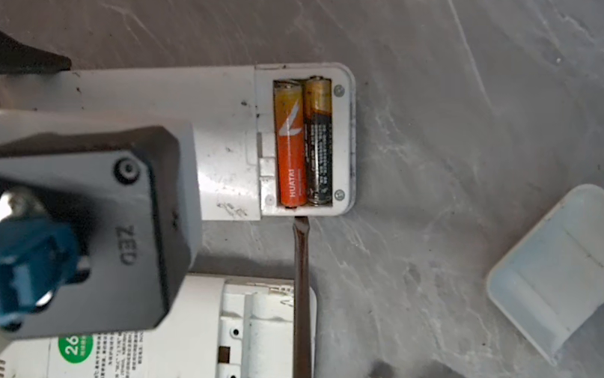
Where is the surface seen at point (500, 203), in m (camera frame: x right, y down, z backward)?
(0.077, 0.005, -0.196)

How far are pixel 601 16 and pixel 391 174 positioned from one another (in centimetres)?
10.1

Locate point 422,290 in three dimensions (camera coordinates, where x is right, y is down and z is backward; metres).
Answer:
(0.047, 0.037, -0.197)

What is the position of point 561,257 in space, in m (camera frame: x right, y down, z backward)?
(0.097, 0.024, -0.189)

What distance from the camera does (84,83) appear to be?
19.3cm

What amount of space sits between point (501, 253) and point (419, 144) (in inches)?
2.00

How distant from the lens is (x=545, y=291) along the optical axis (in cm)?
18.8

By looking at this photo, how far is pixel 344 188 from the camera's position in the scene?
0.632ft

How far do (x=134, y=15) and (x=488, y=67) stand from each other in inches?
6.06

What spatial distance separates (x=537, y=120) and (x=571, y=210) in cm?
3.5

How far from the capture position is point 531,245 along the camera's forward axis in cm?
19.0

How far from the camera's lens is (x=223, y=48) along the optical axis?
8.63 inches

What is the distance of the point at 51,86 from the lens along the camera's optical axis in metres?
0.194

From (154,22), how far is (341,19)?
0.083 m

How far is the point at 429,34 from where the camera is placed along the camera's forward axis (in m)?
0.208

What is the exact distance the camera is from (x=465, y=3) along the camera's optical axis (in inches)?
8.15

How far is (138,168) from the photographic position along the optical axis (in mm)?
81

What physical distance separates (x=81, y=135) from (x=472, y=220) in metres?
0.151
